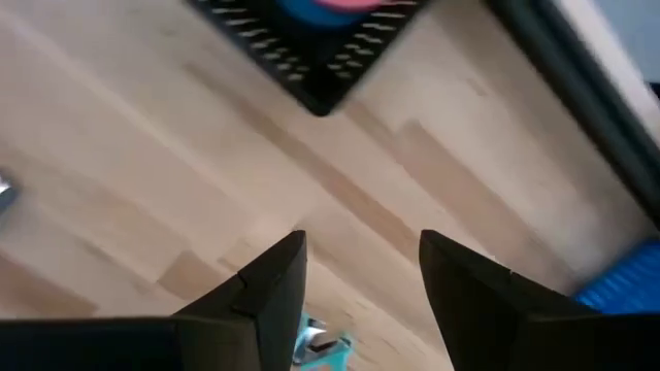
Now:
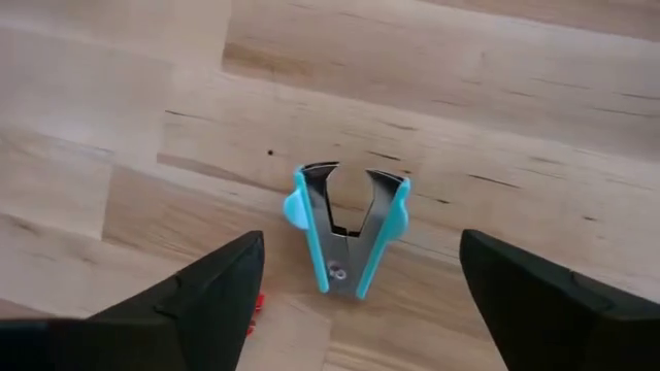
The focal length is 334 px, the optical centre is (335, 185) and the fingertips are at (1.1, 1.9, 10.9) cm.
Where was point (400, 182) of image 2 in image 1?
[348, 347]
